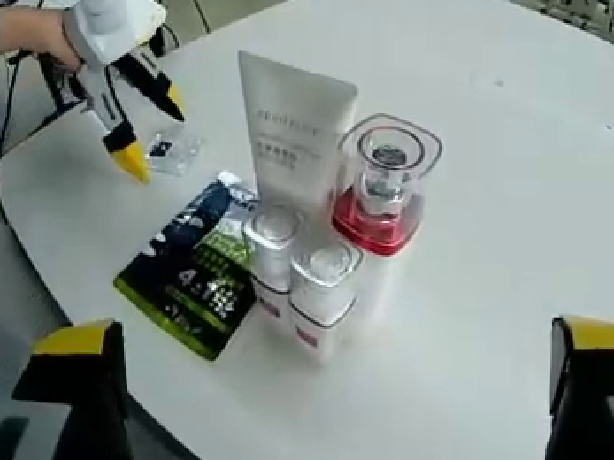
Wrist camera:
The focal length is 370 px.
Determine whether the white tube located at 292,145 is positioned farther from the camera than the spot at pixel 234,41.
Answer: no
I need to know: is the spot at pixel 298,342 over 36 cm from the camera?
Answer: no
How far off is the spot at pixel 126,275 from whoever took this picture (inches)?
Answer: 11.4 in
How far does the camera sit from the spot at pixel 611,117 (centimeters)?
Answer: 44.0 cm
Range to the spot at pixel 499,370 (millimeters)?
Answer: 236 mm
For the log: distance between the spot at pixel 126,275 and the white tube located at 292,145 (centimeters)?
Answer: 20.7 cm
